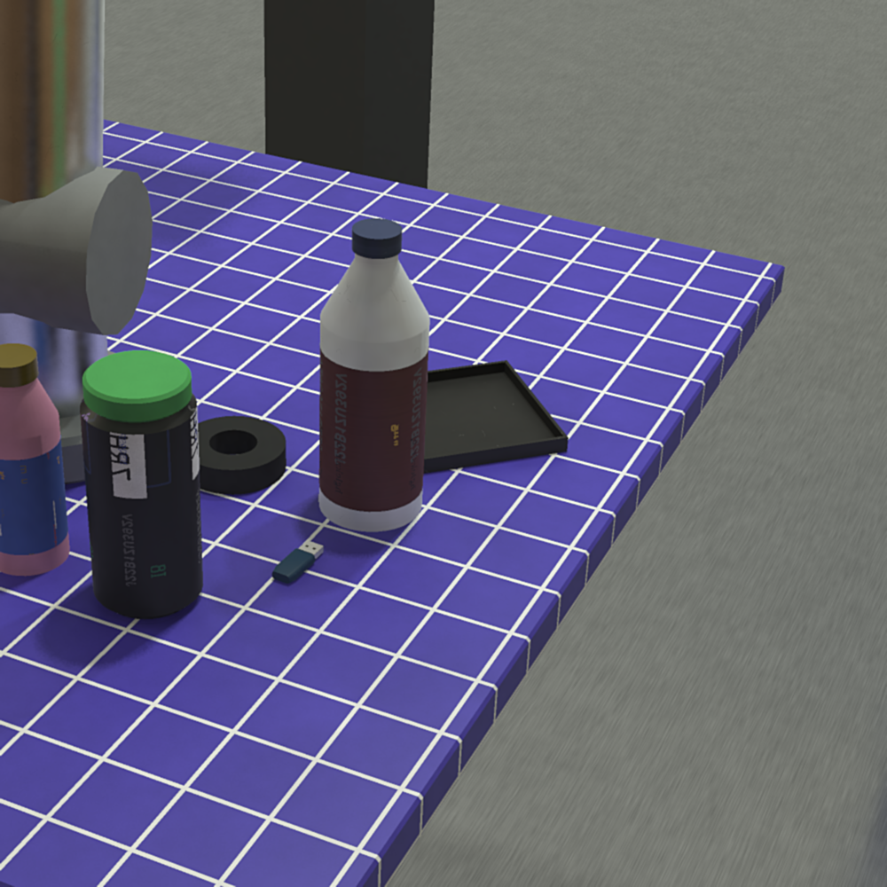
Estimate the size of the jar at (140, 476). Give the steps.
Real size ≈ 15.6 cm
Edges: (136, 350), (146, 618)
Size in the image = √((146 − 136)² + (618 − 350)²) = 268 px
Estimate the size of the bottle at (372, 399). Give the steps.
Real size ≈ 20.0 cm
Edges: (370, 531), (376, 218)
Size in the image = √((376 − 370)² + (531 − 218)²) = 313 px
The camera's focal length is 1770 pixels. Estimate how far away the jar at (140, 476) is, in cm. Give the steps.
Distance from the camera = focal length × real size / size in the image = 1770 × 15.6 / 268 = 103.0 cm
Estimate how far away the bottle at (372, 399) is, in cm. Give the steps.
Distance from the camera = focal length × real size / size in the image = 1770 × 20.0 / 313 = 113.1 cm
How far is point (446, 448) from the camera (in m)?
1.21
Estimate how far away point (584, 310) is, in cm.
140.1
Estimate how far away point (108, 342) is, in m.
1.32
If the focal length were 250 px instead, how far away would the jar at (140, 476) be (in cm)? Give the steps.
Distance from the camera = focal length × real size / size in the image = 250 × 15.6 / 268 = 14.6 cm
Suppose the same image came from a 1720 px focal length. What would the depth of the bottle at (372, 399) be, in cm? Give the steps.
Distance from the camera = focal length × real size / size in the image = 1720 × 20.0 / 313 = 109.9 cm
